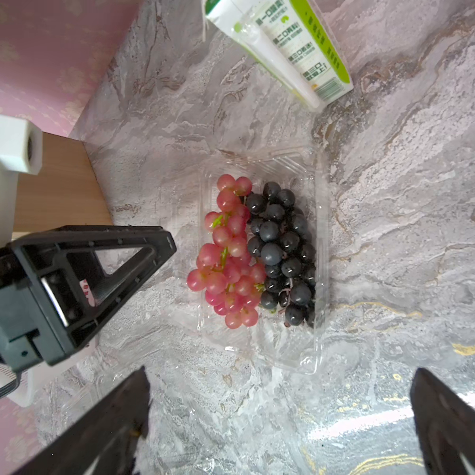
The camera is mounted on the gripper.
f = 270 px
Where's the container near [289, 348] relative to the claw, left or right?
To bring the tool in line with the container near [289, 348], nudge it right.
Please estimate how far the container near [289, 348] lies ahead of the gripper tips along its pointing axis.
The approach-axis offset between the TCP and the container near [289, 348] is 13.7cm.
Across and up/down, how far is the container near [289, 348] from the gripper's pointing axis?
The in-plane displacement from the gripper axis to the container near [289, 348] amounts to 1.3cm right and 13.8cm down.
